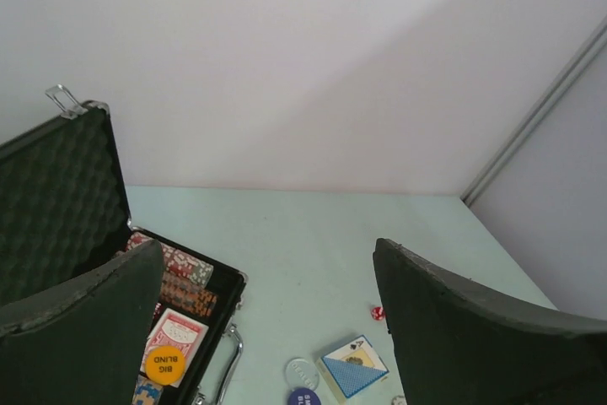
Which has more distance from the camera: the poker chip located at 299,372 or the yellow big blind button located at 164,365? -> poker chip
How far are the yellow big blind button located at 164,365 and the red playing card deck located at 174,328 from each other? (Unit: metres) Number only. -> 0.053
